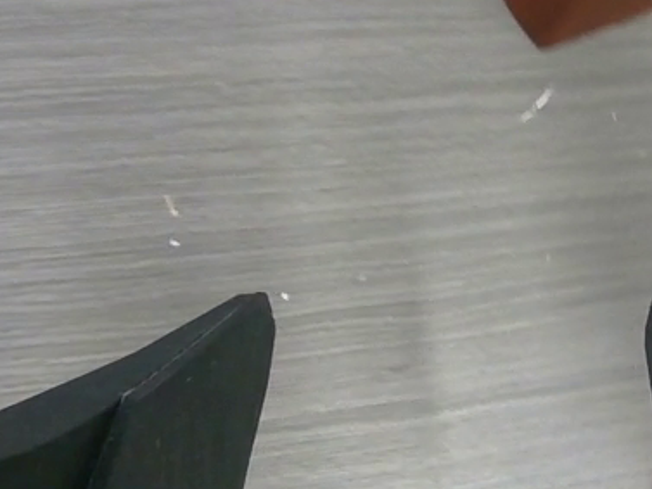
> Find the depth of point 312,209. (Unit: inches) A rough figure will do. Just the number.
14
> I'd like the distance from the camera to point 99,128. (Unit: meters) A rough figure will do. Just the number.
0.37
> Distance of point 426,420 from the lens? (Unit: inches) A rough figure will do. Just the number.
14
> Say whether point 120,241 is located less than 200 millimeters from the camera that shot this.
No.
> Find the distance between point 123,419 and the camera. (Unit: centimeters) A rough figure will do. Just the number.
9
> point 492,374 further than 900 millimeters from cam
No.
